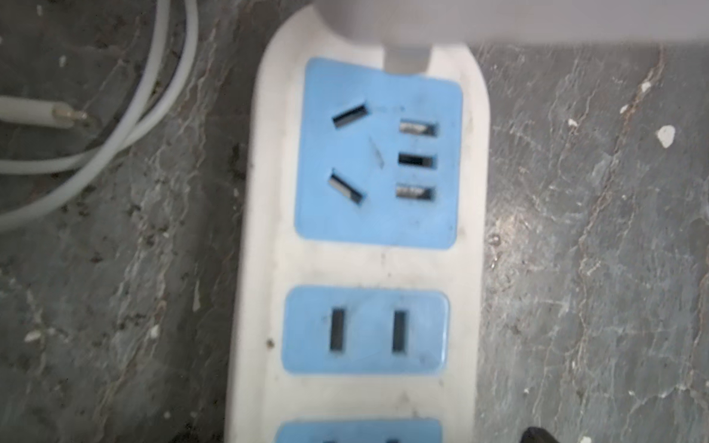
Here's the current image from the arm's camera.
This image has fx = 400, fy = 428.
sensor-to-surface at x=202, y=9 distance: 4.1 inches
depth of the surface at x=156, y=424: 3.8 inches
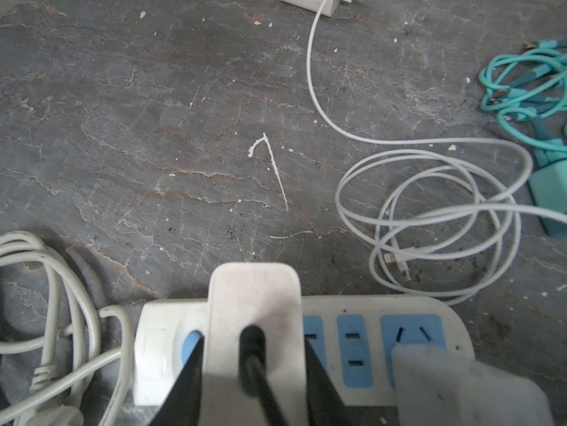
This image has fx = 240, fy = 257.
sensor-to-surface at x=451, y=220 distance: 7.6 inches
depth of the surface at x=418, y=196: 7.8 inches
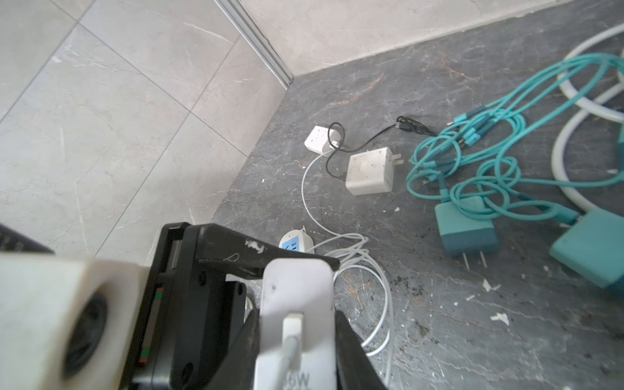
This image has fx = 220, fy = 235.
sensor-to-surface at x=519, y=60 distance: 10.4 inches
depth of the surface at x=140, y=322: 4.1 inches
